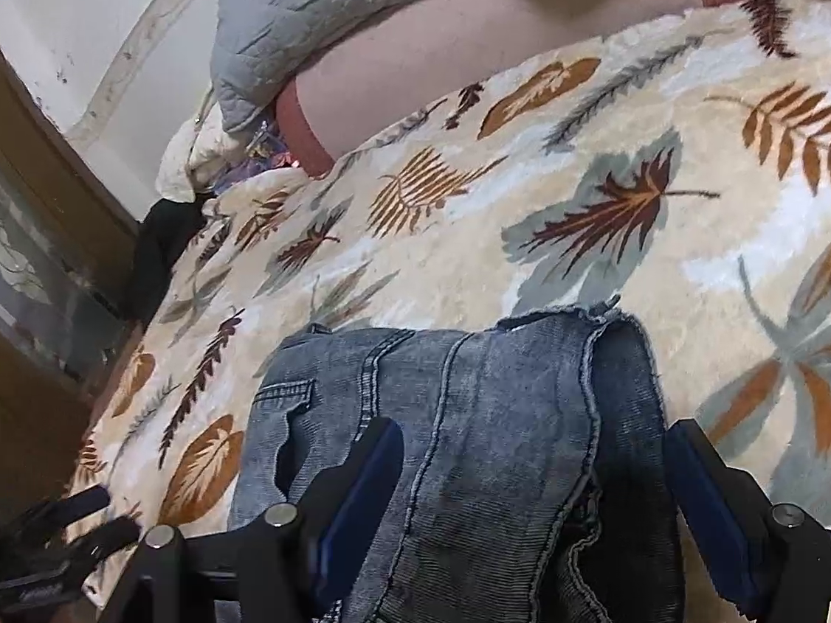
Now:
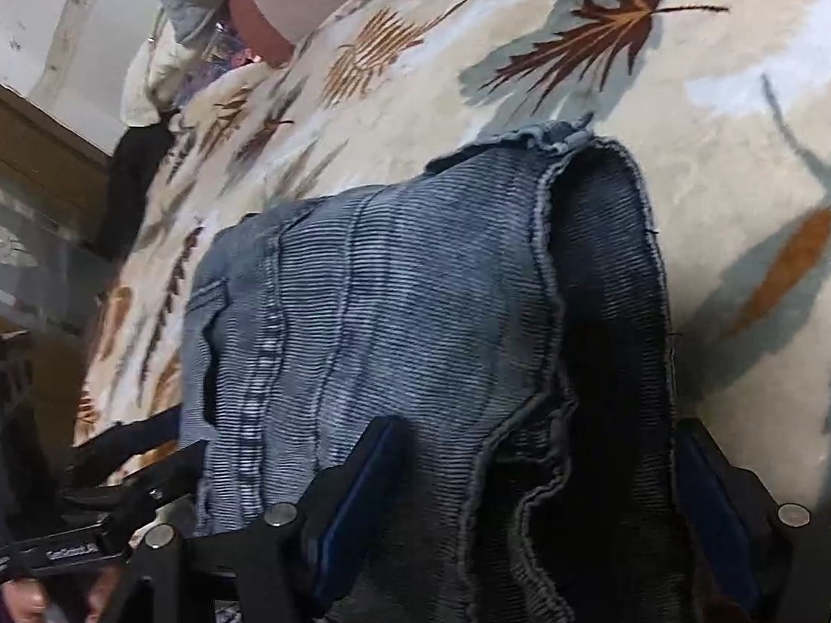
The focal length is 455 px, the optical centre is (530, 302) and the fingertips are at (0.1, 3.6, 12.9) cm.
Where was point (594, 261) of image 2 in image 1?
[615, 394]
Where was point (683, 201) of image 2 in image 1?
[676, 355]
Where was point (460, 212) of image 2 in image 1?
[529, 358]
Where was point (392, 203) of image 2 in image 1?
[480, 349]
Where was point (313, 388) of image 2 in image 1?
[412, 473]
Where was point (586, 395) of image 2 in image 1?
[607, 487]
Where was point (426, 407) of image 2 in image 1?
[503, 488]
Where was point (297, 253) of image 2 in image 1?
[396, 374]
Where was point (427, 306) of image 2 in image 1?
[504, 421]
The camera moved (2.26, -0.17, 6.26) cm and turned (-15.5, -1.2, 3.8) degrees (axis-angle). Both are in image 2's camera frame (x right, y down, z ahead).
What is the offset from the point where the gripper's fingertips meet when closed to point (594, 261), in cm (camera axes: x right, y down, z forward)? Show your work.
In image 1: (615, 394)
Lens distortion: too large to triangulate
Depth ≈ 11.8 cm
Right of the camera = (x - centre x) × depth / focal length = (594 - 530) × 11.8 / 455 = 1.7 cm
Down from the camera = (y - centre y) × depth / focal length = (261 - 302) × 11.8 / 455 = -1.1 cm
From the fingertips = (right, down, depth) - fingertips = (1.7, -1.1, 11.8) - (0.1, 3.6, 12.9) = (1.6, -4.7, -1.1) cm
Is that point where the fingertips would close? no
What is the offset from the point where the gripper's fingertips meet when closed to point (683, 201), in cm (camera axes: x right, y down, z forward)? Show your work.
In image 1: (676, 355)
Lens distortion: too large to triangulate
Depth ≈ 14.5 cm
Right of the camera ≈ 5.2 cm
Down from the camera ≈ -3.4 cm
From the fingertips = (right, down, depth) - fingertips = (5.2, -3.4, 14.5) - (0.1, 3.6, 12.9) = (5.1, -7.0, 1.6) cm
Is that point where the fingertips would close? no
